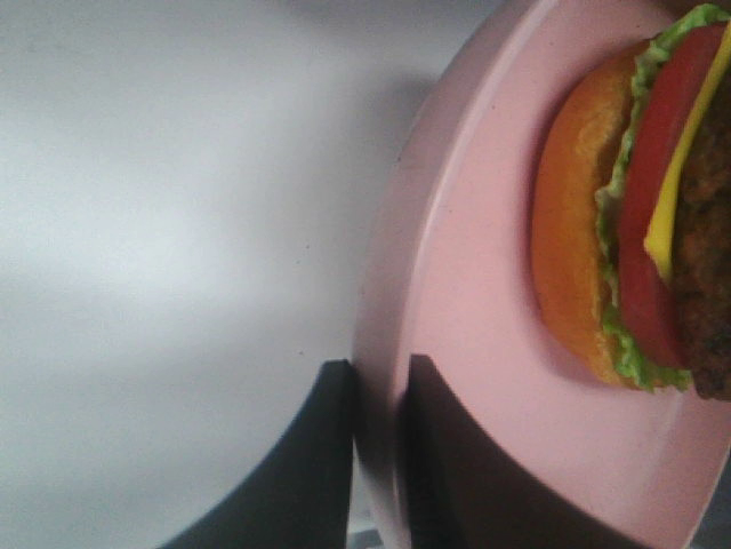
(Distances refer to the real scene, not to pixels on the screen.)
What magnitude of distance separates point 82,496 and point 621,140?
0.670 feet

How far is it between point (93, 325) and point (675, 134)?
0.18 m

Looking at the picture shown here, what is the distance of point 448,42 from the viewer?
0.850 feet

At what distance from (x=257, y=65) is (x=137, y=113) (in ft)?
0.15

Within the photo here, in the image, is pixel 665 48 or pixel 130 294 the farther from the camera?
pixel 130 294

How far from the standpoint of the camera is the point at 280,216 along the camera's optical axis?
0.22 meters

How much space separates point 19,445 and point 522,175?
17.5cm

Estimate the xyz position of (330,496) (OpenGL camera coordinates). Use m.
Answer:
(-0.005, -0.032, -0.075)

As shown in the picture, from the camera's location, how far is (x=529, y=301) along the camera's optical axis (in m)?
0.17

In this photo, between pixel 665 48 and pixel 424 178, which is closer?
pixel 424 178

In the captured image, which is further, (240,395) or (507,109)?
(240,395)

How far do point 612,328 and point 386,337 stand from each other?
87mm

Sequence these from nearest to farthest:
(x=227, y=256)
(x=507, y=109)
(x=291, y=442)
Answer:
1. (x=291, y=442)
2. (x=507, y=109)
3. (x=227, y=256)

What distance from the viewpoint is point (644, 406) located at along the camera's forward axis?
0.686ft

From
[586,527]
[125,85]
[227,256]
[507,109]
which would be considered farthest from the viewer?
[227,256]

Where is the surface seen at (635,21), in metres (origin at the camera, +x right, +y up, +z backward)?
(0.079, 0.068, -0.169)

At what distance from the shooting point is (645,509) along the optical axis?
20.2 cm

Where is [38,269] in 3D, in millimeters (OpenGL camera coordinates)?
(-100, -5, -175)

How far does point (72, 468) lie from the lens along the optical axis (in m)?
0.19

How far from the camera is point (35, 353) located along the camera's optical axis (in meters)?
0.18

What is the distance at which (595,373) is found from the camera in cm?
17.4

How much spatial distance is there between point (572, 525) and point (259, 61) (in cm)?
18.4

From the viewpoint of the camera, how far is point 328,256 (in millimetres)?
240
